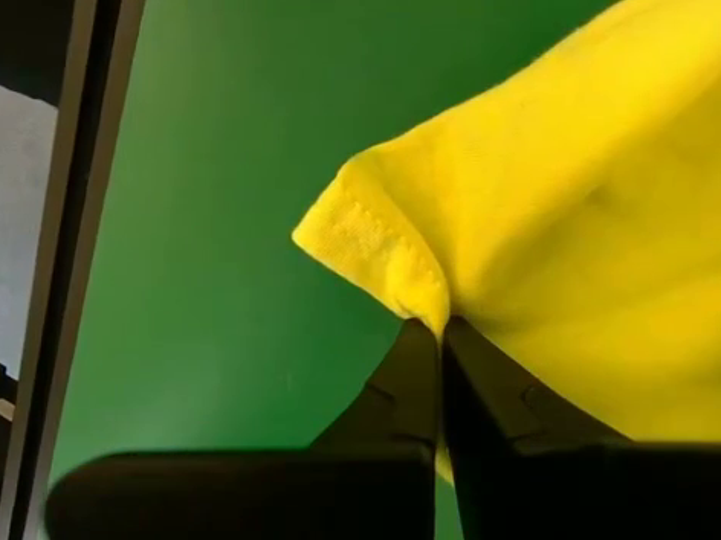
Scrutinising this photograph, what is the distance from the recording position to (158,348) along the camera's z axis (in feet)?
0.482

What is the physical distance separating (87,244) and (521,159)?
0.120 meters

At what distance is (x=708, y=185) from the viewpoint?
9.9 centimetres

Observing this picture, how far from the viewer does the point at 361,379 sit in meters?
0.128

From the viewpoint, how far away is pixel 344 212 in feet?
0.371

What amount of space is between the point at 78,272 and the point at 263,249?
0.062m

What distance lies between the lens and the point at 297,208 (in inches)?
4.74

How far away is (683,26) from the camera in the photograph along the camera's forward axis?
9.0cm

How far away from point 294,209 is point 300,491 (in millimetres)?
92

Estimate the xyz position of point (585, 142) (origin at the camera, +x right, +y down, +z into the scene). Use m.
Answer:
(0.046, -0.026, 0.100)

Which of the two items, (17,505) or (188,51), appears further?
(17,505)

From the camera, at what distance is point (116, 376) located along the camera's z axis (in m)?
0.155

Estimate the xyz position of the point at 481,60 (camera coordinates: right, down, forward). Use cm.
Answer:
(2.5, -4.3, 9.9)

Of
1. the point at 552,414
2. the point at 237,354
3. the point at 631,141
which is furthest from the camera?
the point at 237,354

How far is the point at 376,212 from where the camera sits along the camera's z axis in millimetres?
112

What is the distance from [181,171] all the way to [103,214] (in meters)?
0.029

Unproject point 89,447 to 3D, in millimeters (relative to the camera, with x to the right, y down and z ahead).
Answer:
(-90, 59, 169)

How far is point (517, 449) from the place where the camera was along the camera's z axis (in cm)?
5.7

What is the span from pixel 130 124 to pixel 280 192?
4.4 centimetres

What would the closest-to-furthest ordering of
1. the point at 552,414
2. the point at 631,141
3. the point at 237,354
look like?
the point at 552,414
the point at 631,141
the point at 237,354

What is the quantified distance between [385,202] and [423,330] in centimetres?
3.1

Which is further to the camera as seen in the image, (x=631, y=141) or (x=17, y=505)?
(x=17, y=505)

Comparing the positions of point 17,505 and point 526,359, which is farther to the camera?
point 17,505
